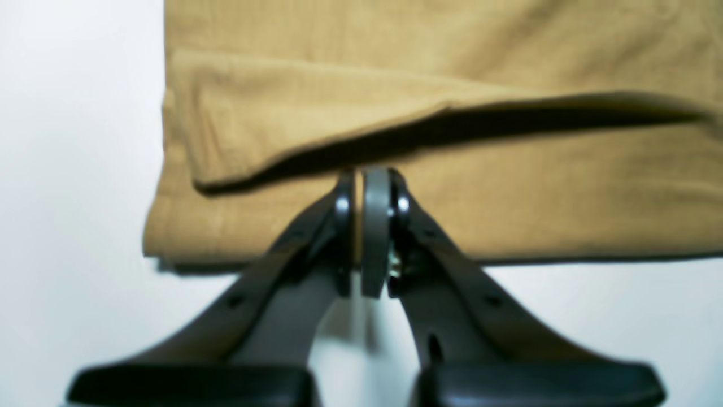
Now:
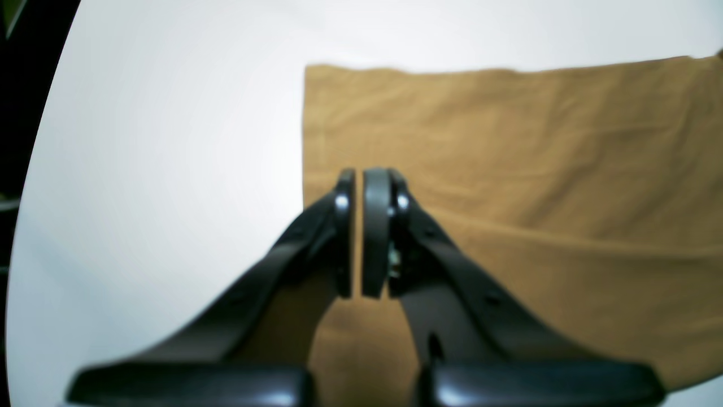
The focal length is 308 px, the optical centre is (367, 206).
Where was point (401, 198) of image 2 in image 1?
on the gripper
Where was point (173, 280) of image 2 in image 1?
out of view
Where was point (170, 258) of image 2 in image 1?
out of view
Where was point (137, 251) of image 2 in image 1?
out of view
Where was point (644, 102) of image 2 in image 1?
out of view
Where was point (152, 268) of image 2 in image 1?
out of view
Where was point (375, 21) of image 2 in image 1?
out of view
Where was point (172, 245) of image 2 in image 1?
out of view
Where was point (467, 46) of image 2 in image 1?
out of view
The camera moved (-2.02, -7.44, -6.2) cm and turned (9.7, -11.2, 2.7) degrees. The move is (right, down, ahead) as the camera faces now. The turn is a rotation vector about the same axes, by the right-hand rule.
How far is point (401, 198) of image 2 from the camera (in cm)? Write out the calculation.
In image 1: it moves with the camera, so can't triangulate
Estimated depth ≈ 9.8 cm
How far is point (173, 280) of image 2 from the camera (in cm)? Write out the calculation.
In image 1: out of view, so can't triangulate
Estimated depth ≈ 22.5 cm
